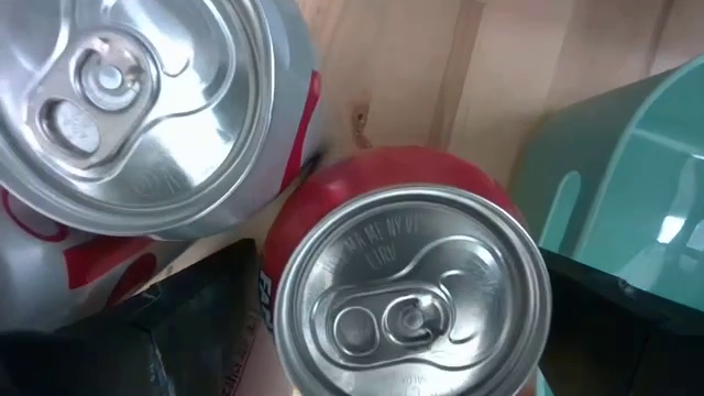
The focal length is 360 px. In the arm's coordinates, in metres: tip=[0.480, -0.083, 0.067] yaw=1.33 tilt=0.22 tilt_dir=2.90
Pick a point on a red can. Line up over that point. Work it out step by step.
Red can: pixel (409, 288)
Where the gripper would land: (384, 257)
Gap right in the image ≈ 0.001 m
Gap up in the image ≈ 0.006 m, after correcting for the viewing angle (in raw pixels, the point is below the landing spot)
Image right, in the arm's axes = (cos(yaw), sin(yaw)) = (cos(1.33), sin(1.33)) = (0.238, 0.971)
Image up, in the arm's axes = (-sin(yaw), cos(yaw)) = (-0.971, 0.238)
Move = gap right * image right + gap up * image up = 0.001 * (0.238, 0.971) + 0.006 * (-0.971, 0.238) = (-0.006, 0.002) m
New position = tip + move = (0.480, -0.083) + (-0.006, 0.002) = (0.474, -0.081) m
Distance to move = sqrt((-0.006)^2 + 0.002^2) = 0.006 m
Lined up already (within 0.02 m)? 0.006 < 0.02, so yes
